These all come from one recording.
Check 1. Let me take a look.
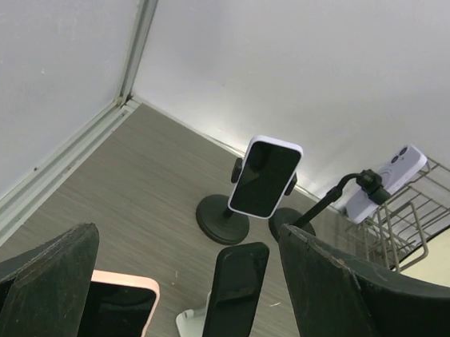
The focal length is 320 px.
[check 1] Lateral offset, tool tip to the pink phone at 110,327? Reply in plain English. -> 7.4 cm left.
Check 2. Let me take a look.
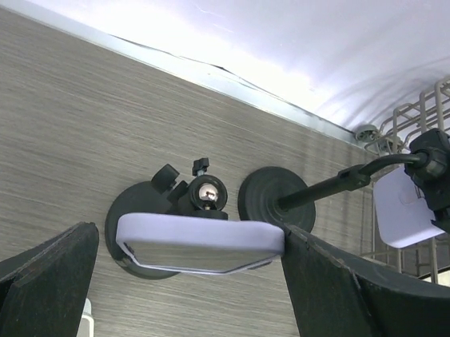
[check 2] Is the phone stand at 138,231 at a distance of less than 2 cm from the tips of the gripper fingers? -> No
